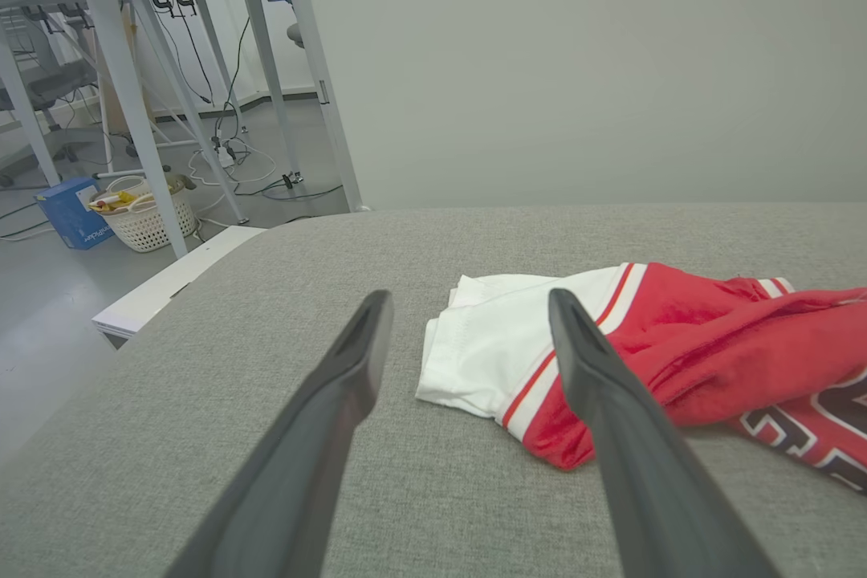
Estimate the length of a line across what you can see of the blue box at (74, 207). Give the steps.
True size ~ 20.5 cm
Edges: (62, 182), (92, 246)
Size in pixels = sqrt((92 - 62)**2 + (246 - 182)**2) = 71 px
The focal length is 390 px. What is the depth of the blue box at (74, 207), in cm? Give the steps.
Depth = focal length * true size / size in pixels = 390 * 20.5 / 71 = 112.6 cm
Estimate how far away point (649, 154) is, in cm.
54.1
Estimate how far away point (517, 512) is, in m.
0.163
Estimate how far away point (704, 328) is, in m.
0.177
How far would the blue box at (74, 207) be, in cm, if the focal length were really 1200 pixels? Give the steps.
Depth = focal length * true size / size in pixels = 1200 * 20.5 / 71 = 346.5 cm
